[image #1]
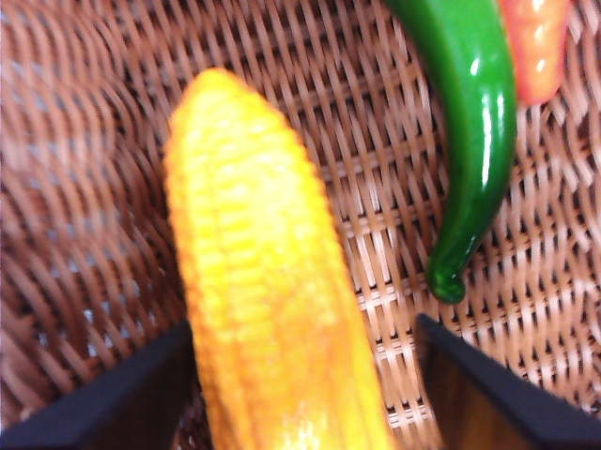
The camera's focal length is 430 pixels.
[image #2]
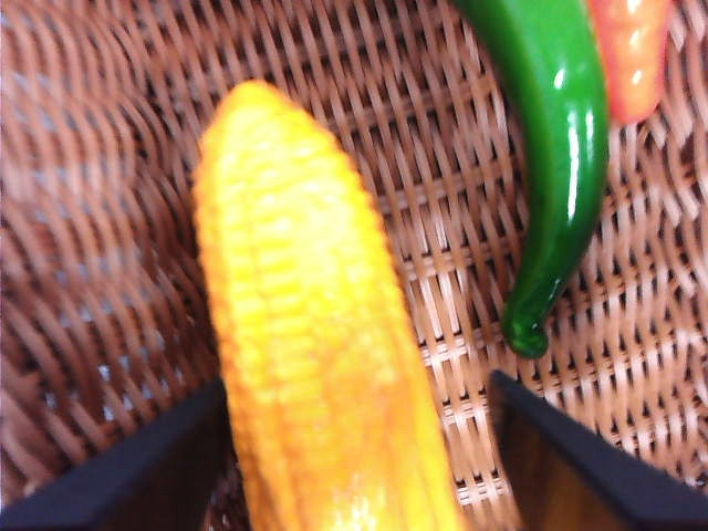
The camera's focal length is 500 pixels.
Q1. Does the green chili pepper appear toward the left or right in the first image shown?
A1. right

